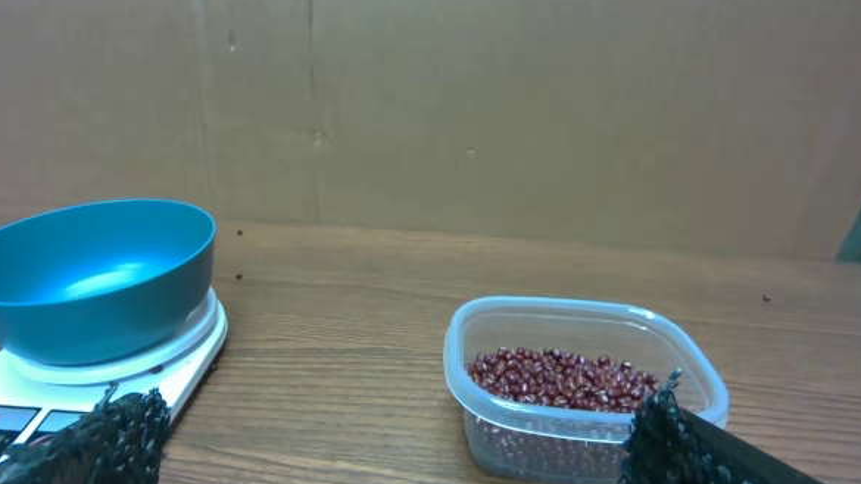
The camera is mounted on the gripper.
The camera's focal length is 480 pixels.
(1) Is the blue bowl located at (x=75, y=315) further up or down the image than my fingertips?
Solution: Up
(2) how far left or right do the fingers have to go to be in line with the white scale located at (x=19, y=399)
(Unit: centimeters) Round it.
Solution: Left by 25 cm
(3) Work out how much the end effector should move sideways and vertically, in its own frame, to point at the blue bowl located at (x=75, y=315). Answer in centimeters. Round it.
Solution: Left by 20 cm, down by 8 cm
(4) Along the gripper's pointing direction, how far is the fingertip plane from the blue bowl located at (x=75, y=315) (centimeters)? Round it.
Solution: 16 cm
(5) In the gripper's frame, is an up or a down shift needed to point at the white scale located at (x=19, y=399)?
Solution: Down
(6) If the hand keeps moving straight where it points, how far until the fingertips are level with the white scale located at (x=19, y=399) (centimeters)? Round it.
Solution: 17 cm
